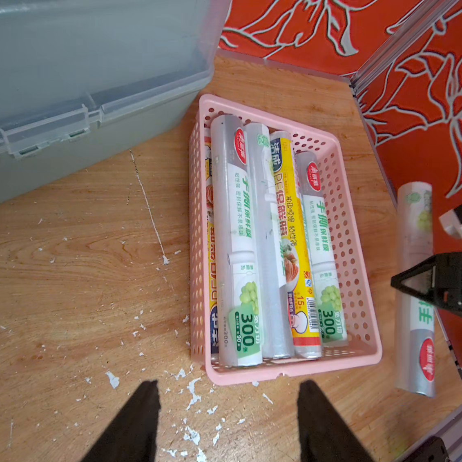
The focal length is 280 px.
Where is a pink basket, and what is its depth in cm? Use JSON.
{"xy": [363, 351], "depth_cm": 37.8}
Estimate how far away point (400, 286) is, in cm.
42.1
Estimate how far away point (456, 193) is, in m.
0.603
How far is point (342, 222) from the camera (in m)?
0.442
